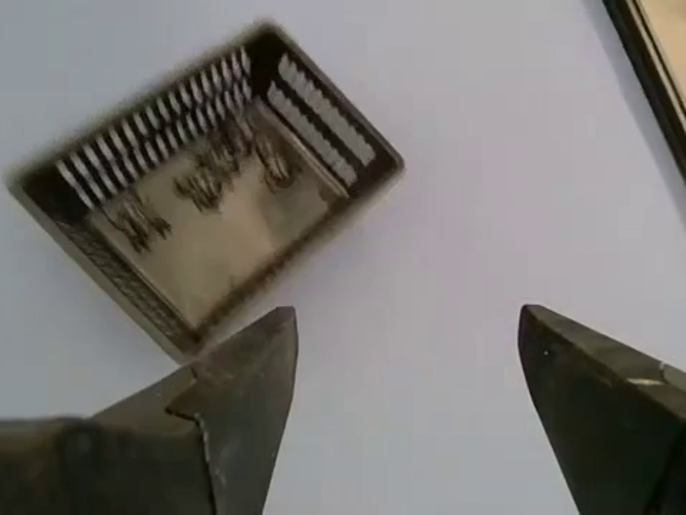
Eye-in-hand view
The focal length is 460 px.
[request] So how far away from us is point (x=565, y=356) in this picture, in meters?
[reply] Approximately 0.084 m.
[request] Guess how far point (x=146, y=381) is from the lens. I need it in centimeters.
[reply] Around 24.7 cm.
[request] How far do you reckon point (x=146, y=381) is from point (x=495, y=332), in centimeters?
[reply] roughly 21.5 cm
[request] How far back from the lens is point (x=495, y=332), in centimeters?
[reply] 31.0 cm or so.
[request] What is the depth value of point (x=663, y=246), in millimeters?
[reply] Its depth is about 376 mm.
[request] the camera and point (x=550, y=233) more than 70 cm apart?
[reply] Nope.
